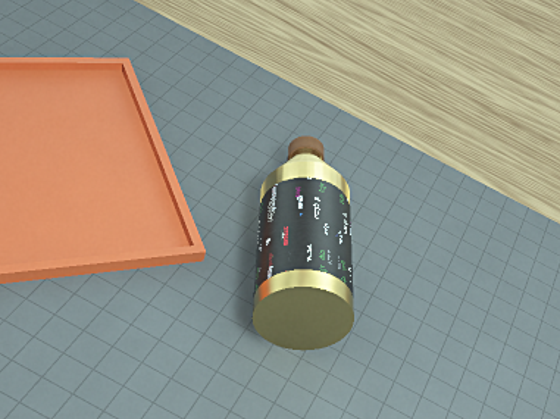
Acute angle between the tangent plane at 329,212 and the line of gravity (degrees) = 73
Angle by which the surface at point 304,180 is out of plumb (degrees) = 74
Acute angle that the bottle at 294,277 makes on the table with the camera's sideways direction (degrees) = 88
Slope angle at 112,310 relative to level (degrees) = 0
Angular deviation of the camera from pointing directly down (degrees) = 47
